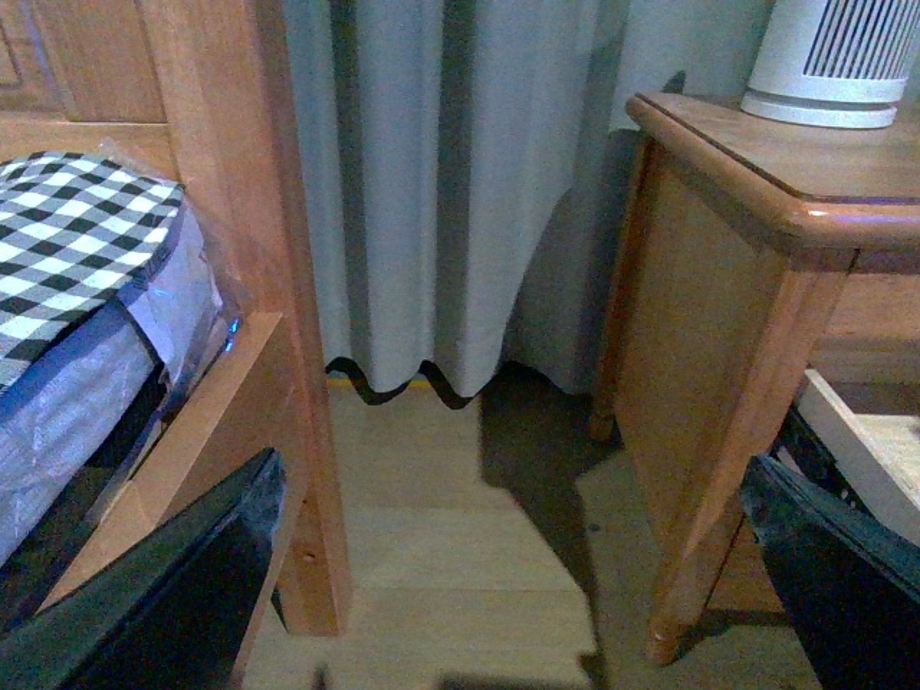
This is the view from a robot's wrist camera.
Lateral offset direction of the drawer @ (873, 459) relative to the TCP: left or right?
right
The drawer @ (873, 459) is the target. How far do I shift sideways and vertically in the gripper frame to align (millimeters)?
223 mm right / 141 mm down
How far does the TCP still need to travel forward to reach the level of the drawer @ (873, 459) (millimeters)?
168 mm
